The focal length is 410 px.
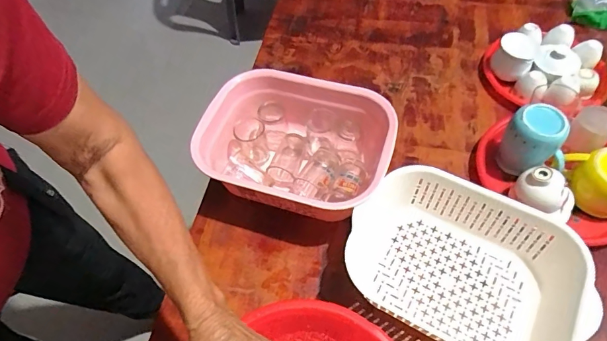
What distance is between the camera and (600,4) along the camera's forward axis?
87.4cm

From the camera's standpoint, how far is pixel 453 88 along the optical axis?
0.84 metres

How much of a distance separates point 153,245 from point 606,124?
2.210 ft

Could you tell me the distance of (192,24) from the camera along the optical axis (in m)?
1.81

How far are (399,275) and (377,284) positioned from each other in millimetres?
38

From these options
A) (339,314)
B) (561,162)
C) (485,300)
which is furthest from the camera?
(561,162)

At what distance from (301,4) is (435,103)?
0.45m

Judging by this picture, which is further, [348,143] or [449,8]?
[449,8]

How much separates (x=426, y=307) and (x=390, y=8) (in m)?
0.71

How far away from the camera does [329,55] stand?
906 mm

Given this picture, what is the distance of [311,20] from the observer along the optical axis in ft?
3.24

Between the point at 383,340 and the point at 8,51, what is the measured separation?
45.0 cm

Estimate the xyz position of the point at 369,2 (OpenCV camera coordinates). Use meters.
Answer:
(0.164, -0.418, 1.013)

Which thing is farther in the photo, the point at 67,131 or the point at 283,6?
the point at 283,6

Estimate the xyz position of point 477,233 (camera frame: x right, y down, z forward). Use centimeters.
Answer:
(26.8, 9.7, 62.6)

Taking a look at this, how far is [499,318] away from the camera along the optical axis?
1.876 ft

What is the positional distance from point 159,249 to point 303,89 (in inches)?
17.07

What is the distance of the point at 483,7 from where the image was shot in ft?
3.16

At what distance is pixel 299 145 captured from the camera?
73.9cm

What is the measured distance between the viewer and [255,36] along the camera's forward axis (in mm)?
1704

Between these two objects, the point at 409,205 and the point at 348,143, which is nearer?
the point at 409,205

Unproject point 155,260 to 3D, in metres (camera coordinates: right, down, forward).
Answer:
(-0.135, 0.081, 0.370)

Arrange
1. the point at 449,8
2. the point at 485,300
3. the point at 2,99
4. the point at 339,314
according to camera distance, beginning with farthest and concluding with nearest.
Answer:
the point at 449,8 > the point at 485,300 > the point at 339,314 > the point at 2,99
